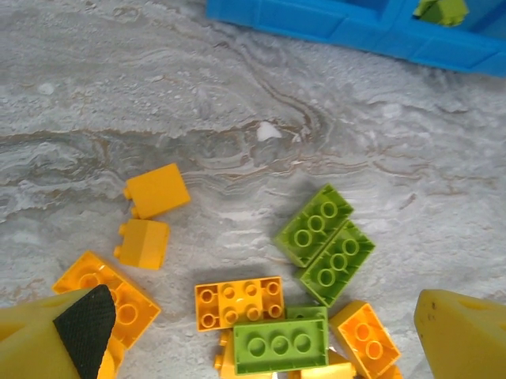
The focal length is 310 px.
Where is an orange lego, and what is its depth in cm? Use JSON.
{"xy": [156, 191], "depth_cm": 22.9}
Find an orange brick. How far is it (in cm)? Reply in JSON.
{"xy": [227, 303], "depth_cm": 22.1}
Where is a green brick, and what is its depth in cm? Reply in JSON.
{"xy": [308, 232], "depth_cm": 24.2}
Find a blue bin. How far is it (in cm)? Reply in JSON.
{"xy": [382, 27], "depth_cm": 25.7}
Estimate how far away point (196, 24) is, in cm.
28.0
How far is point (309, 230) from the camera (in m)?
0.245
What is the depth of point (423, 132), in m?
0.312
